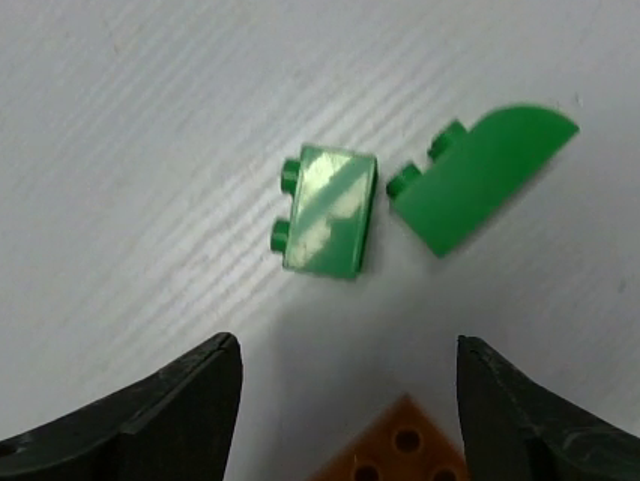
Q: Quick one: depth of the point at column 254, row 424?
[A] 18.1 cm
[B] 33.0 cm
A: [A] 18.1 cm
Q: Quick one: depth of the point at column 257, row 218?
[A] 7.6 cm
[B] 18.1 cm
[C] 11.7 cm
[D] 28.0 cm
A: [B] 18.1 cm
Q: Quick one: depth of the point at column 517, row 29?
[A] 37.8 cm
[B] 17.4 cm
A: [B] 17.4 cm
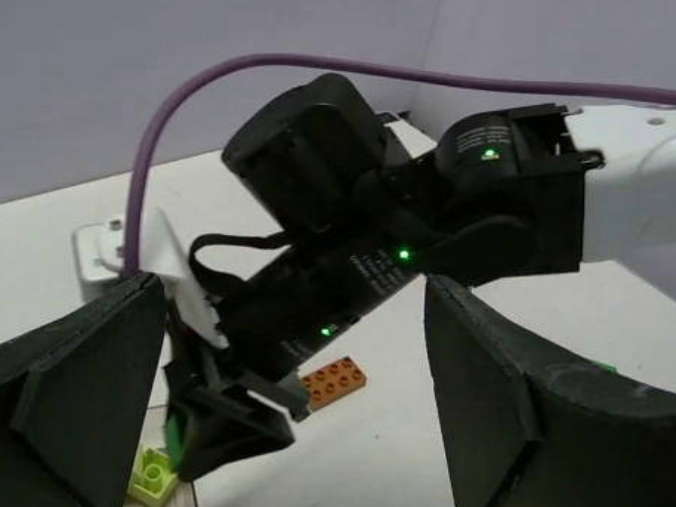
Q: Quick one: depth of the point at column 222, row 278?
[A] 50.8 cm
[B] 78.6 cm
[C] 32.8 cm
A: [C] 32.8 cm
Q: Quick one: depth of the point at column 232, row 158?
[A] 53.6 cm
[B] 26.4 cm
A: [B] 26.4 cm
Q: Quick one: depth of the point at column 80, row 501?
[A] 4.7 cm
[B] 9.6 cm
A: [B] 9.6 cm
